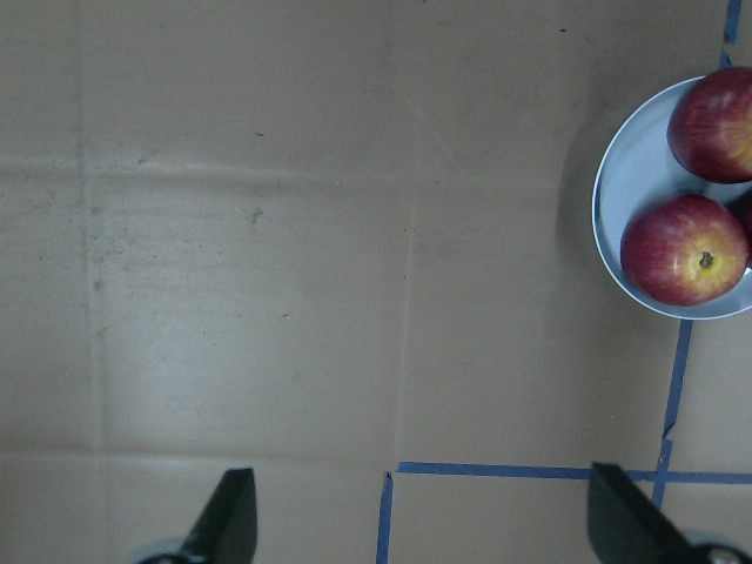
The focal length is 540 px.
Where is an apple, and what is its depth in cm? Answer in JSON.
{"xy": [685, 246], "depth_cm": 36.3}
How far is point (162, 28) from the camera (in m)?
0.40
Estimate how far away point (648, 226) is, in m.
0.38
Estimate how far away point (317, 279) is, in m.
0.43
